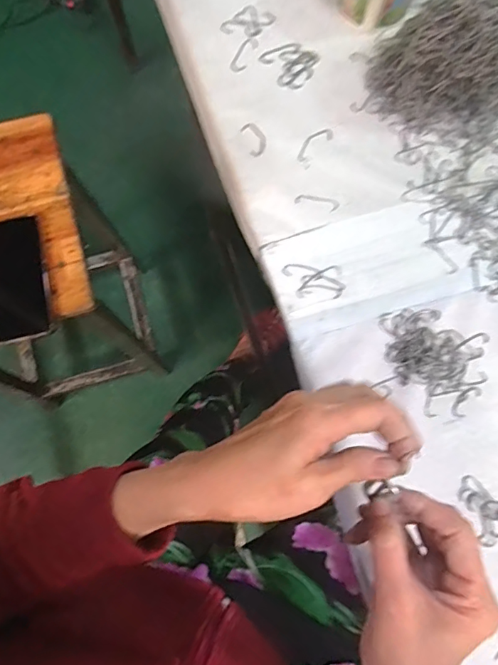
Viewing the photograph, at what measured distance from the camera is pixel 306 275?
46.3cm

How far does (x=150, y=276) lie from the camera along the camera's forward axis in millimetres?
1289

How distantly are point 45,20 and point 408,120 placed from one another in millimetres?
1549

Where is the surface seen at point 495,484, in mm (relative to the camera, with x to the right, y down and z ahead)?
(217, 134, 424)

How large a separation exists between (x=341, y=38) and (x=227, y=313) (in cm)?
76.5

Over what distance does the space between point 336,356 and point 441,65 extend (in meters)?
0.28

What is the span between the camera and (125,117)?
1496 mm

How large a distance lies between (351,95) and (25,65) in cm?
141.5

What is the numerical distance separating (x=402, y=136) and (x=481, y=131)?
0.272 ft

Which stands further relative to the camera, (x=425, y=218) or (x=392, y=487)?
(x=425, y=218)

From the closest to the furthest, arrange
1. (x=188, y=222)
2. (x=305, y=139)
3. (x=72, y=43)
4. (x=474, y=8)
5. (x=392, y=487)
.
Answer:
(x=392, y=487) → (x=474, y=8) → (x=305, y=139) → (x=188, y=222) → (x=72, y=43)

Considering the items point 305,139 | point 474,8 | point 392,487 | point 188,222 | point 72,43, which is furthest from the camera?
point 72,43

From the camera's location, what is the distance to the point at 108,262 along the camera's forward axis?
3.813 ft

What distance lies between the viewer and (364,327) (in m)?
0.45

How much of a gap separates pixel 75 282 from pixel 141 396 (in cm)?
66.2

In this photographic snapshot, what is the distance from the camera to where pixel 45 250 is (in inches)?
24.95

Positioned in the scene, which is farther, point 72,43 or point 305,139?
point 72,43

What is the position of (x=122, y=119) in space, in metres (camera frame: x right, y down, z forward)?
(-0.394, -0.664, 1.498)

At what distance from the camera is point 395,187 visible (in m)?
0.49

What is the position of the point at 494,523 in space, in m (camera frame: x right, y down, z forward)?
(0.212, 0.165, 0.416)

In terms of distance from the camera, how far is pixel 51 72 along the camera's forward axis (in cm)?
151.6

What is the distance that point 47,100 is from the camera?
1.50 meters
